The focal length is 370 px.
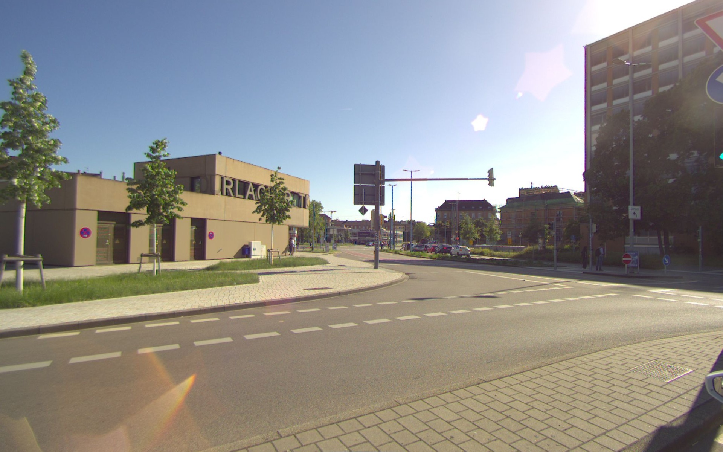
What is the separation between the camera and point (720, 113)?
508 centimetres

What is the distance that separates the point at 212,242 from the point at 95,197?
850 centimetres

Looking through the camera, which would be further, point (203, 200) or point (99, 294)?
point (203, 200)

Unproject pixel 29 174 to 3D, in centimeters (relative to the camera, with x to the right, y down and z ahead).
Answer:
(-817, -126, 905)

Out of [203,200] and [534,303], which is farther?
[203,200]

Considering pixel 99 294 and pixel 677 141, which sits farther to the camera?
pixel 677 141

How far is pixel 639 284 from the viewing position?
13521mm

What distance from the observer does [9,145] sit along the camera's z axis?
9565mm

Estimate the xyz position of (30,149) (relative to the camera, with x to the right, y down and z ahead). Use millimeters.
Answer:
(-8649, -1967, 9613)

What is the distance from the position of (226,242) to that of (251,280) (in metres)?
16.1

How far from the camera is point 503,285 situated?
12104 millimetres

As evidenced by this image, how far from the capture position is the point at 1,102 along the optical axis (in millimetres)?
9044

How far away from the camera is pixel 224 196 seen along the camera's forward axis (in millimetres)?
28279

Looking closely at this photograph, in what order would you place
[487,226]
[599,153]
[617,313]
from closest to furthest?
[617,313]
[599,153]
[487,226]

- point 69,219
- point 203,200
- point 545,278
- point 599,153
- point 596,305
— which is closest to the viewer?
point 596,305

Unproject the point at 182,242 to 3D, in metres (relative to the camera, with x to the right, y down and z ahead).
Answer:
(-12.18, 0.89, 24.86)

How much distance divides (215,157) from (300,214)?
39.1 feet

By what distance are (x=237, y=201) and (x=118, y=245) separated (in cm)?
970

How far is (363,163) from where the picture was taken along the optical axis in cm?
2246

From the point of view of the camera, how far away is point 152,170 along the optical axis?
15.2 m

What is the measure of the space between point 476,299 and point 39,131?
38.7 ft

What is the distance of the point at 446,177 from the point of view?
77.1 ft

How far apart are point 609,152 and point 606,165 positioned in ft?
6.25
